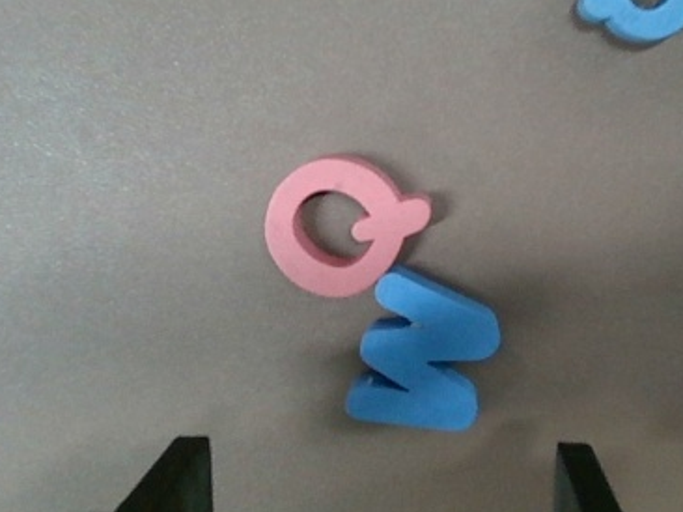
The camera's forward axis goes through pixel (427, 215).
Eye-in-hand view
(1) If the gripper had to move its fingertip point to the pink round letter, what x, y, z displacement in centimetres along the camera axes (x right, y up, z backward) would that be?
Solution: 0.4, 6.2, -0.1
